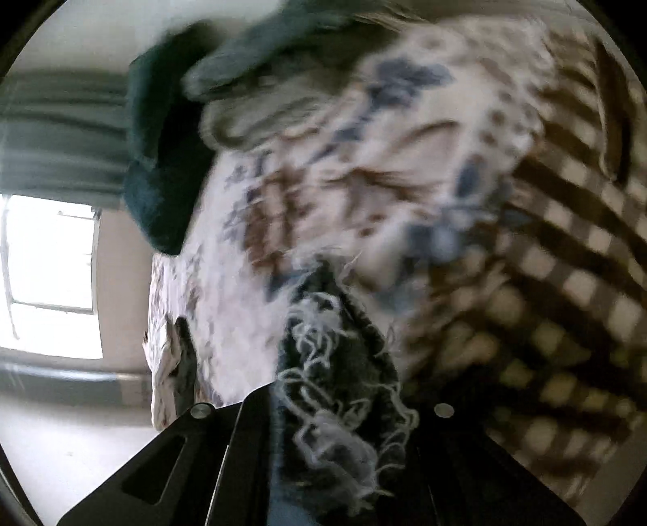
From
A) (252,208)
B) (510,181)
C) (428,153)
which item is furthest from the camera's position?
(252,208)

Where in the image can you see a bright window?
[52, 275]

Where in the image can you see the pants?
(339, 348)

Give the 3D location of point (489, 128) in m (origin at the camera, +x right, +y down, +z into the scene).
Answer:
(0.116, -0.097, 0.128)

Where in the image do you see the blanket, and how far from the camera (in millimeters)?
[323,183], 262 millimeters

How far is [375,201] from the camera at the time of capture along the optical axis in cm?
20.6

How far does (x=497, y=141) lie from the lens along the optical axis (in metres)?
0.12

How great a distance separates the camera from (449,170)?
15.6cm

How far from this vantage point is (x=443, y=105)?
156 mm

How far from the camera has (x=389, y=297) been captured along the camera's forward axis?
0.611 ft

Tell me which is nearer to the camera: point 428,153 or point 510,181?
point 510,181

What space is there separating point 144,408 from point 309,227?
2.52 m

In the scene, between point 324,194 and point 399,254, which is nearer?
point 399,254

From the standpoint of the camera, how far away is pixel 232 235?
424 mm

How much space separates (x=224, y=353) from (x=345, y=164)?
0.34m

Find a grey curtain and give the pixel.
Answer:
(60, 133)

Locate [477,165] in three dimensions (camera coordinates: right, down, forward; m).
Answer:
(0.105, -0.068, 0.138)

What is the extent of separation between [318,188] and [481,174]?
0.564 ft

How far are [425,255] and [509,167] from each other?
0.294 ft

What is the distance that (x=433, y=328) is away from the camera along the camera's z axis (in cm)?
15.5

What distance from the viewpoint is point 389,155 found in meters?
0.20
